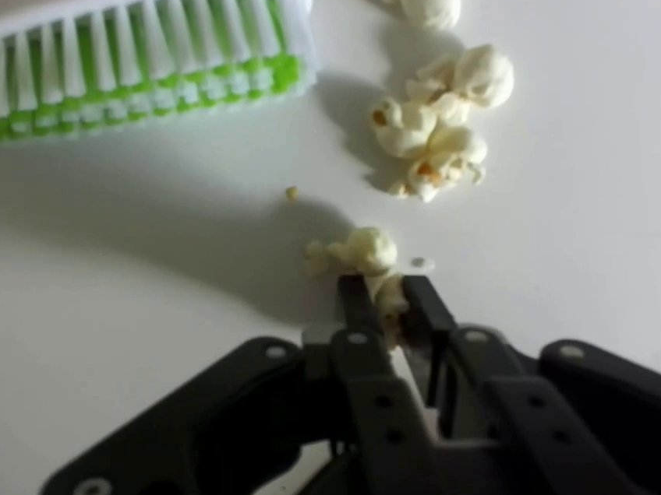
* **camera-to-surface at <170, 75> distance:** 13 cm
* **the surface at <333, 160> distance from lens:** 17 cm
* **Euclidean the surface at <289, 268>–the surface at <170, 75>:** 7 cm
